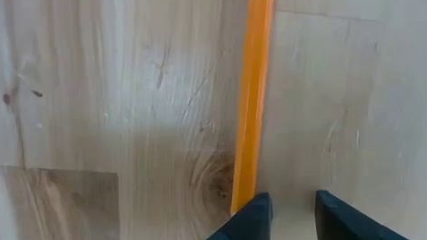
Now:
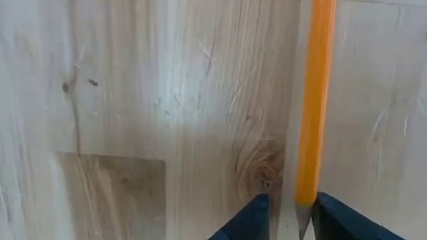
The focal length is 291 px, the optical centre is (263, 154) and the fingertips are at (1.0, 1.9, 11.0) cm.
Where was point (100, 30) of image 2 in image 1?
[42, 36]
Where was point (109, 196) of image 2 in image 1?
[59, 211]
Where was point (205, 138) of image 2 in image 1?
[158, 150]
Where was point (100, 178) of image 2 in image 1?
[48, 193]
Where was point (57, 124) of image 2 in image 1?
out of view
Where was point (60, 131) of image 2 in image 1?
[2, 144]
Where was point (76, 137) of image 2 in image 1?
[20, 150]
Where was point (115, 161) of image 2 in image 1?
[63, 175]
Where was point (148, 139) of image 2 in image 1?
[98, 152]
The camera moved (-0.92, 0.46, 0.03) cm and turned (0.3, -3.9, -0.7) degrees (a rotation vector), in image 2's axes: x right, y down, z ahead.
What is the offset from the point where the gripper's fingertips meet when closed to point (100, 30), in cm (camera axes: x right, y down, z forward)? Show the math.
Same point in image 1: (42, 36)
Lens distortion: small
Without the rotation = (42, 36) rotated by (-0.3, 3.9, 0.7) degrees = (73, 41)
Disparity in x = 73 - 100 = -27 px
Pixels from centre = 73 - 263 = -190 px
Depth = (focal length * move right - pixels from centre * move ahead) / disparity = (291 * (-0.92) - (-190) * 0.03) / (-27) = (-267.72 - (-5.7)) / (-27) = -262.02 / (-27) = 9.7 cm
Right of the camera = (x - centre x) * depth / focal length = (100 - 263) * 9.7 / 291 = -5.4 cm
Down from the camera = (y - centre y) * depth / focal length = (30 - 154) * 9.7 / 291 = -4.1 cm
From the fingertips = (right, down, depth) - fingertips = (-5.4, -4.1, 9.7) - (1.0, 1.9, 11.0) = (-6.4, -6.0, -1.3) cm
Would closing now pinch that exact spot? no
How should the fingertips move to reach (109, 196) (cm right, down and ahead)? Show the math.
Same point in image 1: (59, 211)
Lens distortion: small
Without the rotation = (59, 211) rotated by (-0.3, 3.9, 0.7) degrees = (86, 208)
Disparity in x = 86 - 109 = -23 px
Pixels from centre = 86 - 263 = -177 px
Depth = (focal length * move right - pixels from centre * move ahead) / disparity = (291 * (-0.92) - (-177) * 0.03) / (-23) = (-267.72 - (-5.31)) / (-23) = -262.41 / (-23) = 11.4 cm
Right of the camera = (x - centre x) * depth / focal length = (109 - 263) * 11.4 / 291 = -6.0 cm
Down from the camera = (y - centre y) * depth / focal length = (196 - 154) * 11.4 / 291 = 1.6 cm
From the fingertips = (right, down, depth) - fingertips = (-6.0, 1.6, 11.4) - (1.0, 1.9, 11.0) = (-7.0, -0.3, 0.4) cm
Would closing now pinch that exact spot? no
